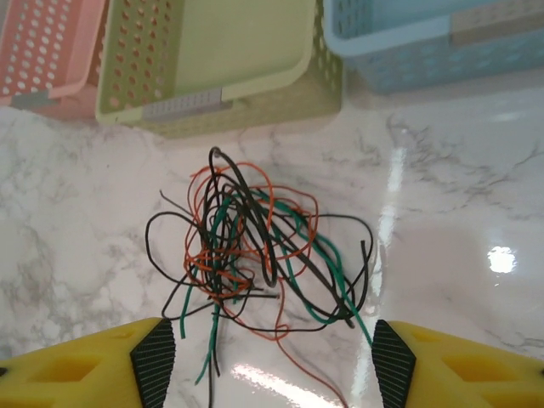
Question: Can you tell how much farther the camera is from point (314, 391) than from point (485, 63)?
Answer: 4.6cm

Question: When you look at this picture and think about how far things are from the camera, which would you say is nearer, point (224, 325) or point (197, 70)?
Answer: point (224, 325)

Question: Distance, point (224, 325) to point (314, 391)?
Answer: 9.3cm

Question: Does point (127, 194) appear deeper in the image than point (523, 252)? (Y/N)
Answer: Y

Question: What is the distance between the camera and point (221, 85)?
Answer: 33.6cm

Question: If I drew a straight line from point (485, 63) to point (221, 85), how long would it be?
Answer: 22.8cm

